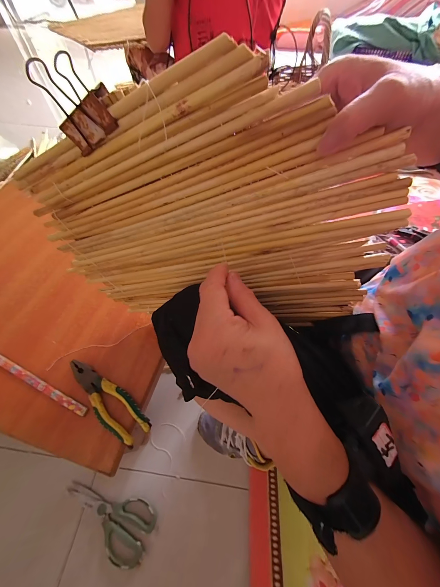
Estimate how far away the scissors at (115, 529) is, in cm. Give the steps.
Edges: (76, 481), (129, 569)
Actual size parallel to the image plane ≈ 22.1 cm
Size in pixels = sqrt((129 - 76)^2 + (569 - 481)^2) = 103 px
Focal length ≈ 220 px
Distance = focal length * actual size / size in pixels = 220 * 22.1 / 103 = 47.2 cm
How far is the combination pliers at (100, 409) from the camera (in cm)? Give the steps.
Edges: (76, 360), (145, 434)
Actual size parallel to the image plane ≈ 17.5 cm
Size in pixels = sqrt((145 - 76)^2 + (434 - 360)^2) = 101 px
Distance = focal length * actual size / size in pixels = 220 * 17.5 / 101 = 38.1 cm
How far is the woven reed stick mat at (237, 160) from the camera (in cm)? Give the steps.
Edges: (14, 180), (411, 180)
Actual size parallel to the image plane ≈ 48.7 cm
Size in pixels = 411 - 14 = 397 px
Distance = focal length * actual size / size in pixels = 220 * 48.7 / 397 = 27.0 cm
